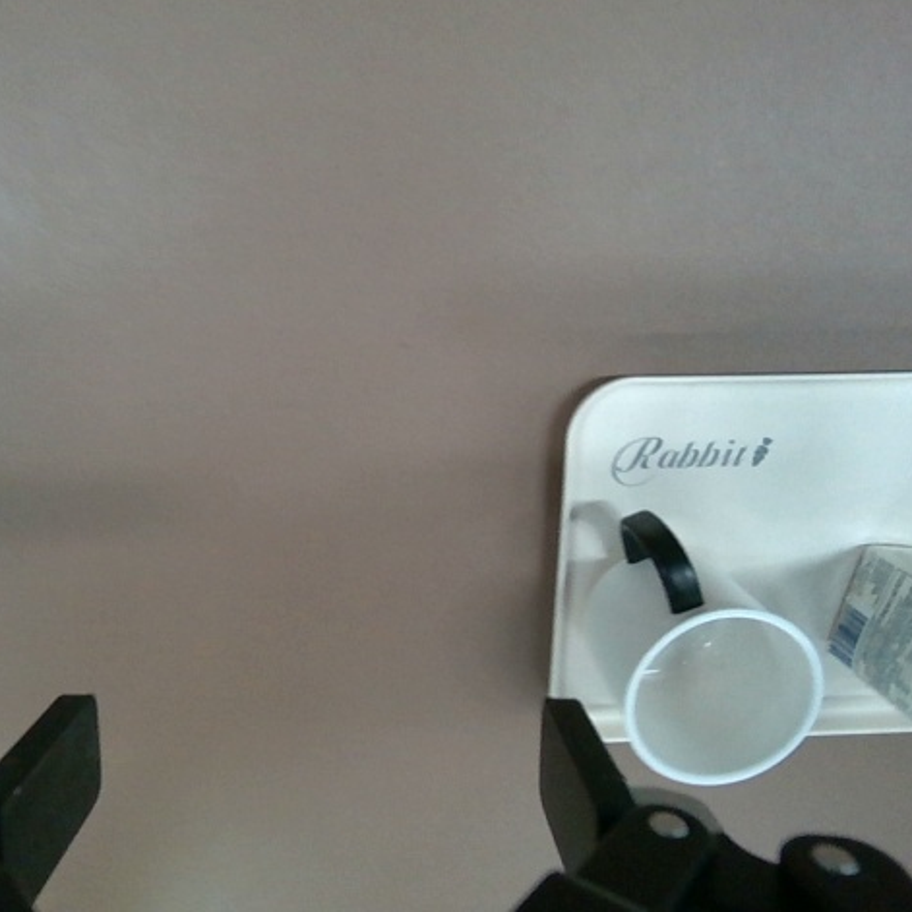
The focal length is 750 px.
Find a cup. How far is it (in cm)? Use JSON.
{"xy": [719, 680], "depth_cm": 41.7}
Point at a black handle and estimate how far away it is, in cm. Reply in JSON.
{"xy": [645, 535], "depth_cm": 35.9}
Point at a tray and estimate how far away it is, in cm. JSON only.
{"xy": [775, 475], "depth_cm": 41.1}
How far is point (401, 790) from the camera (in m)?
0.46
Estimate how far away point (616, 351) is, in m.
0.39
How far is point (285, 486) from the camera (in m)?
0.41
